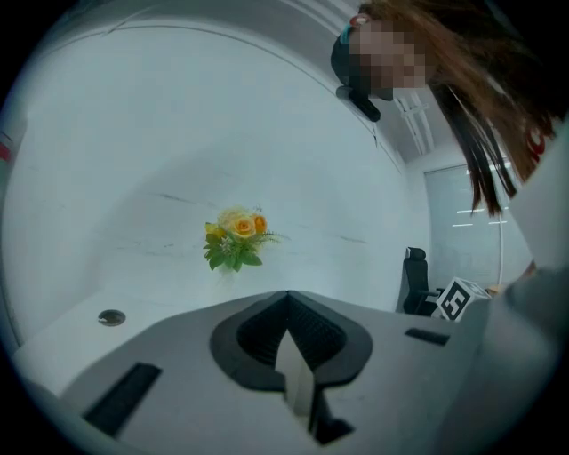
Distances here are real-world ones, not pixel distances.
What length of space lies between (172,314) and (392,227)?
1.487 metres

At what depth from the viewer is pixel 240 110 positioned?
0.386 m

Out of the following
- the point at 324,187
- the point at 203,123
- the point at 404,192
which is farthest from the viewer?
the point at 404,192

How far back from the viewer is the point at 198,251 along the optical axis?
32.4 centimetres

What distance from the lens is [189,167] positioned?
316mm

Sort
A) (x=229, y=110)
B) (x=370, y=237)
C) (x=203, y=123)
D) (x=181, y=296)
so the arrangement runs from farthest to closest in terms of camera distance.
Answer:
(x=370, y=237), (x=229, y=110), (x=203, y=123), (x=181, y=296)

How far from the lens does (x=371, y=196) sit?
2.645ft

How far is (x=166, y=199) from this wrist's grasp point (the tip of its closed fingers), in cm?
38.6

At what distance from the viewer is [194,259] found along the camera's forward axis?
0.316 meters

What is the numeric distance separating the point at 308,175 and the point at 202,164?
395mm

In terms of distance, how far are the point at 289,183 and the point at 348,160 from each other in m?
0.476

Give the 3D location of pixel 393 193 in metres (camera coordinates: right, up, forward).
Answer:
(1.060, 0.324, 1.071)

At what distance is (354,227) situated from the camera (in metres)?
0.680

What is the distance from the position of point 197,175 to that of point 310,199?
40.7cm

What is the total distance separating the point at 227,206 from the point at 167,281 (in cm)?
26.7

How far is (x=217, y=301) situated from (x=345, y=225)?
0.629 m

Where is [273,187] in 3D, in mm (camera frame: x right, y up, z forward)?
(-37, 136, 449)

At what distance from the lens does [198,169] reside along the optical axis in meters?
0.329

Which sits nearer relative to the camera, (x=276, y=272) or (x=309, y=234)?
(x=276, y=272)

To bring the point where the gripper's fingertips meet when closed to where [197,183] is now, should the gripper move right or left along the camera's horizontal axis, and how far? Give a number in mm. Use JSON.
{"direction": "left", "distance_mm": 250}

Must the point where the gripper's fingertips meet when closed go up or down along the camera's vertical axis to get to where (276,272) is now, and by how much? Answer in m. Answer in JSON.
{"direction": "down", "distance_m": 0.103}

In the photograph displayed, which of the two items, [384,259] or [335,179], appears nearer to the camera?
[335,179]

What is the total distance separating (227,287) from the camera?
1.166 feet

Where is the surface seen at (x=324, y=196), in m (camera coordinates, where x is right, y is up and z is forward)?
(0.176, 0.131, 0.570)

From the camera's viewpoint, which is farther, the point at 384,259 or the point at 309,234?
the point at 384,259

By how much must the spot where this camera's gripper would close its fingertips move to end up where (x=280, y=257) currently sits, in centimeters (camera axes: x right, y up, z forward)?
(-2.0, -5.2, 34.3)

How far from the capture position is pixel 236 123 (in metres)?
0.381
